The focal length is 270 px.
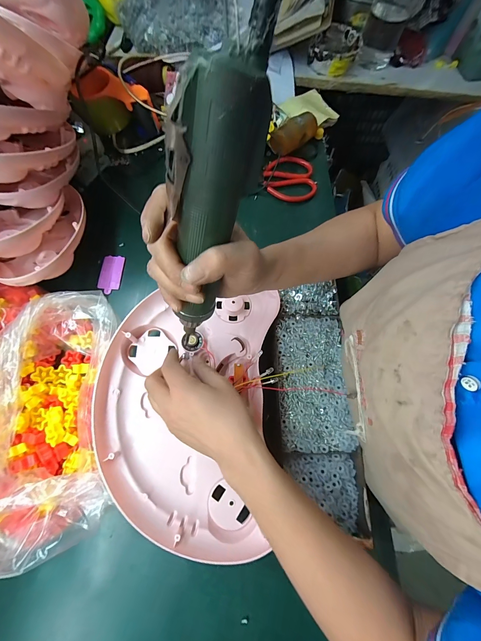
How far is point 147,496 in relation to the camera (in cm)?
30.6

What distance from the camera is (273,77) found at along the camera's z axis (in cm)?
58.5

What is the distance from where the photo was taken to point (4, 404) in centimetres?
31.0

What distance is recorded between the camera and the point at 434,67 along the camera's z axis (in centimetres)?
62.1

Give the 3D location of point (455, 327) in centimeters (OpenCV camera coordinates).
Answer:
(14.4, 0.4, 17.9)

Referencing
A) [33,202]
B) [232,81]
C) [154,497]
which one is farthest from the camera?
[33,202]

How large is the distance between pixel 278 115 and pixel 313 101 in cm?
13.0

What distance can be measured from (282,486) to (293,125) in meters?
0.588

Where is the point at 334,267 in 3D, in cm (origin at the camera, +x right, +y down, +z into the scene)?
(11.9, -6.6, 33.5)

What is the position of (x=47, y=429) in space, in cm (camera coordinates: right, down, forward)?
(-24.0, 13.6, 33.2)

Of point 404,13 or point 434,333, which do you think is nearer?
point 434,333

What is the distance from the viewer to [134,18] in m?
0.541

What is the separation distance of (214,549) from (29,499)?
0.670 ft

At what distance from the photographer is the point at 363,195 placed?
42.60 inches

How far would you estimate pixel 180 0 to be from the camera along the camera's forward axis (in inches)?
21.43

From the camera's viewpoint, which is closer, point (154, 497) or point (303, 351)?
point (154, 497)

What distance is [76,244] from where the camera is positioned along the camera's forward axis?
394mm

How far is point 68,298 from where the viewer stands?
0.354 metres

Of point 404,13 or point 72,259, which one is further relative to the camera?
point 404,13

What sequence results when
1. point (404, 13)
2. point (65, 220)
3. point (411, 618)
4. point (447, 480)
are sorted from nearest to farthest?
point (447, 480) → point (411, 618) → point (65, 220) → point (404, 13)

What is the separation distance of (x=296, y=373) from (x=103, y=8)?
2.829 feet

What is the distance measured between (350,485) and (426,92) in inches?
32.18

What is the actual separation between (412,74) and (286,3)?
1.086ft
